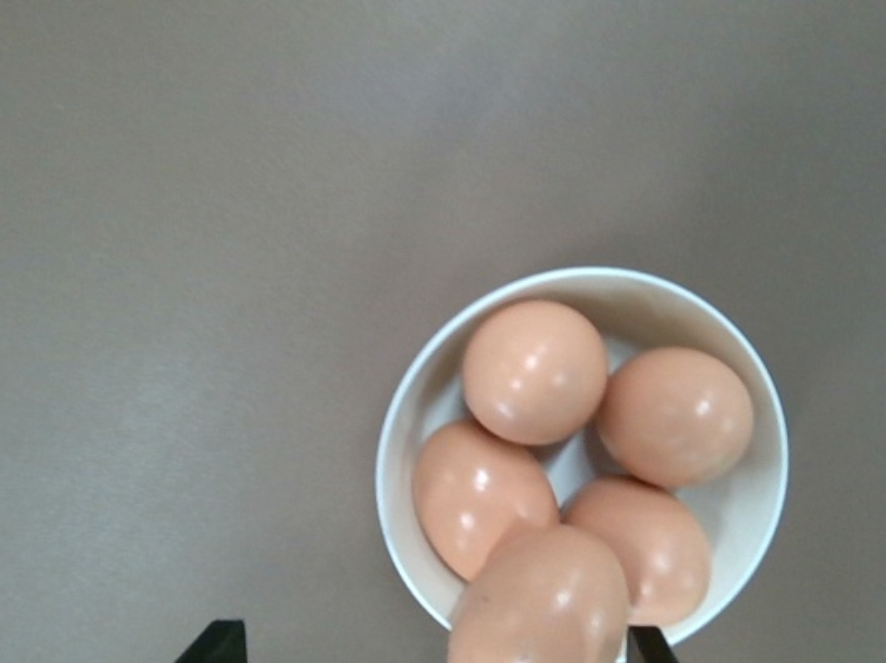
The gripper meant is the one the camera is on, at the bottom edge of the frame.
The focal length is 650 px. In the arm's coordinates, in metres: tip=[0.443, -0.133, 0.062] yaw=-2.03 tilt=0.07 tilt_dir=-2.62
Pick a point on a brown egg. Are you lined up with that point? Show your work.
Brown egg: at (540, 618)
Spot straight below the gripper: (440, 592)
Gap right in the image ≈ 0.026 m
Gap up in the image ≈ 0.004 m
Image right, in the arm's axes = (cos(yaw), sin(yaw)) = (cos(-2.03), sin(-2.03)) = (-0.443, -0.896)
Image up, in the arm's axes = (-sin(yaw), cos(yaw)) = (0.896, -0.443)
Move = gap right · image right + gap up · image up = 0.026 · (-0.443, -0.896) + 0.004 · (0.896, -0.443) = (-0.008, -0.025) m
New position = tip + move = (0.443, -0.133) + (-0.008, -0.025) = (0.435, -0.158) m
Distance to move = √((-0.008)² + (-0.025)²) = 0.026 m
Lined up (within 0.02 m)? 0.026 ≥ 0.02, so no
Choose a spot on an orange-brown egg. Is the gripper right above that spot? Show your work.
Orange-brown egg: at (482, 485)
Spot straight below the gripper: (440, 592)
Gap right in the image ≈ 0.013 m
Gap up in the image ≈ 0.032 m
Image right, in the arm's axes = (cos(yaw), sin(yaw)) = (cos(-2.03), sin(-2.03)) = (-0.443, -0.896)
Image up, in the arm's axes = (-sin(yaw), cos(yaw)) = (0.896, -0.443)
Move = gap right · image right + gap up · image up = 0.013 · (-0.443, -0.896) + 0.032 · (0.896, -0.443) = (0.023, -0.026) m
New position = tip + move = (0.443, -0.133) + (0.023, -0.026) = (0.466, -0.159) m
Distance to move = √(0.023² + (-0.026)²) = 0.035 m
Lined up (within 0.02 m)? 0.035 ≥ 0.02, so no
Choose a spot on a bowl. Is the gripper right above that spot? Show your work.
Bowl: at (637, 309)
Spot straight below the gripper: (440, 592)
Gap right in the image ≈ 0.060 m
Gap up in the image ≈ 0.082 m
Image right, in the arm's axes = (cos(yaw), sin(yaw)) = (cos(-2.03), sin(-2.03)) = (-0.443, -0.896)
Image up, in the arm's axes = (-sin(yaw), cos(yaw)) = (0.896, -0.443)
Move = gap right · image right + gap up · image up = 0.060 · (-0.443, -0.896) + 0.082 · (0.896, -0.443) = (0.047, -0.090) m
New position = tip + move = (0.443, -0.133) + (0.047, -0.090) = (0.490, -0.223) m
Distance to move = √(0.047² + (-0.090)²) = 0.102 m
Lined up (within 0.02 m)? 0.102 ≥ 0.02, so no
